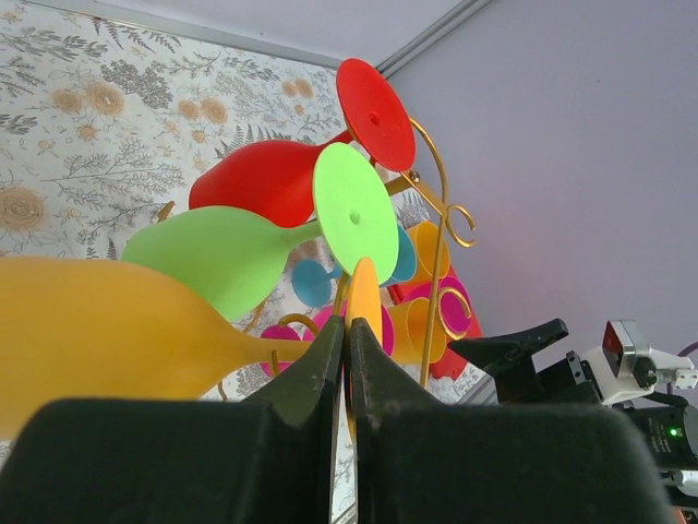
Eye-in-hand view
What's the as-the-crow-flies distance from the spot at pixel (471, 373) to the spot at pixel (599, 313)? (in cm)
27.6 cm

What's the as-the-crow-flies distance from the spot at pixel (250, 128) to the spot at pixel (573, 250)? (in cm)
64.3 cm

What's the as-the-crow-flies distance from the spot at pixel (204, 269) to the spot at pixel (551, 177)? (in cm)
77.1 cm

